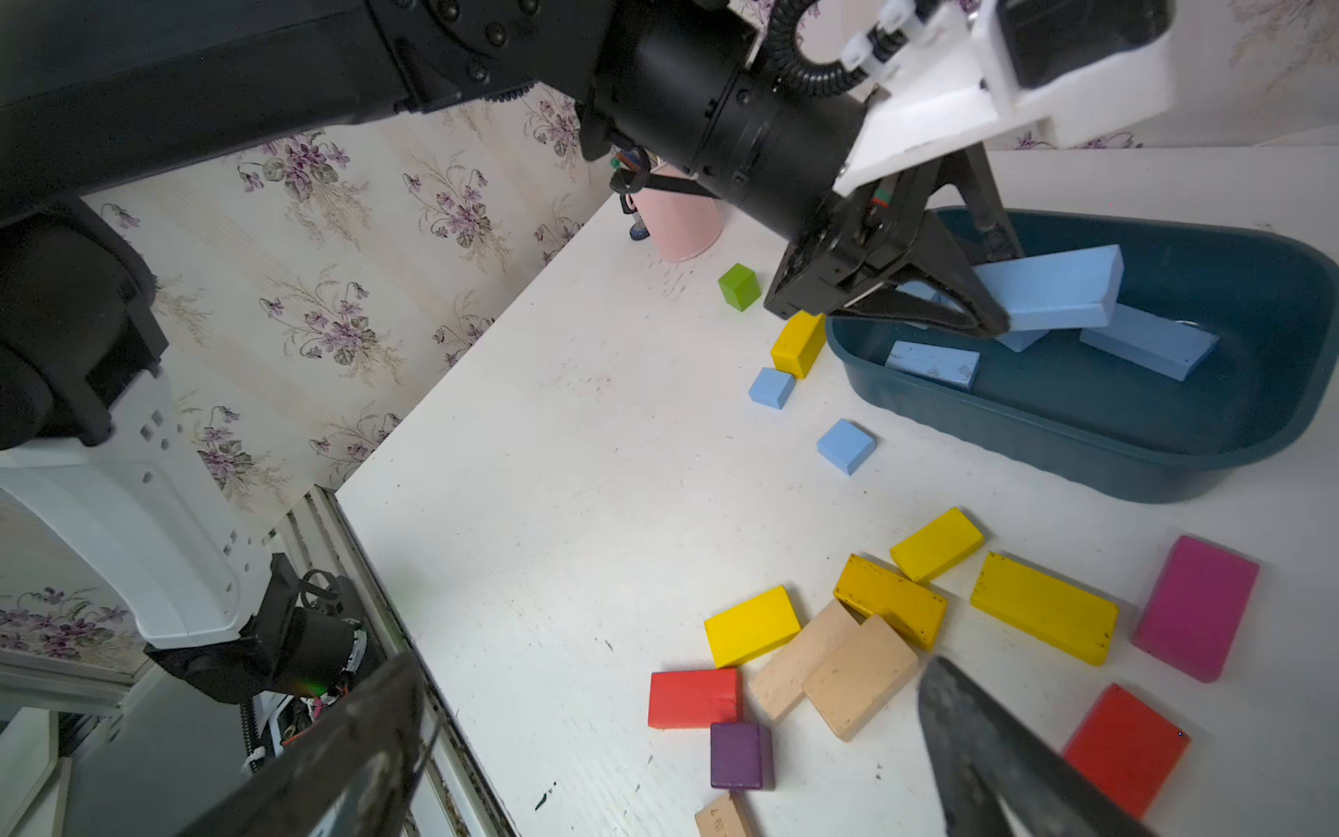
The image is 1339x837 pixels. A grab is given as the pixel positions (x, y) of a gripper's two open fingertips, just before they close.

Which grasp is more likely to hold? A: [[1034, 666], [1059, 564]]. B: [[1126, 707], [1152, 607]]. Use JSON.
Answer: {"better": "A", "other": "misses"}

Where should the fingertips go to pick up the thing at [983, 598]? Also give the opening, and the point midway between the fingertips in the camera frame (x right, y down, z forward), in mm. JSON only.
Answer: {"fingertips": [[1023, 655], [1053, 566]], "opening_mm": 53, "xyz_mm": [206, 102, 266]}

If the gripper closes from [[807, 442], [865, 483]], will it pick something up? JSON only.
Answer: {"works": true}

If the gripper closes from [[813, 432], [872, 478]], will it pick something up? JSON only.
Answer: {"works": true}

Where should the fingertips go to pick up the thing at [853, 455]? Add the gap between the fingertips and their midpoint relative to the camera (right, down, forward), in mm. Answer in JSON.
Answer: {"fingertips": [[806, 430], [888, 477]], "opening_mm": 74, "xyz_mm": [133, 27, 367]}

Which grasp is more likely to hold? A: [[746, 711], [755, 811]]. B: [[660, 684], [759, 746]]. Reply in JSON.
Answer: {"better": "A", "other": "finger_hits_object"}

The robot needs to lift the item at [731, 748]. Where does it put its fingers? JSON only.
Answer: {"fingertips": [[734, 824], [760, 700]]}

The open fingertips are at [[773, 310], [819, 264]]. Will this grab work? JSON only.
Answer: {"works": false, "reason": "misses"}

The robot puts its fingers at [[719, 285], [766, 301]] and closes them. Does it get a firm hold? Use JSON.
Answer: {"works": true}

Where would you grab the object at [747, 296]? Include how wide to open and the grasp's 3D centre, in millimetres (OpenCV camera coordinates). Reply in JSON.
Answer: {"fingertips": [[722, 319], [771, 277]], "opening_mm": 69, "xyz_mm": [79, -119, 508]}

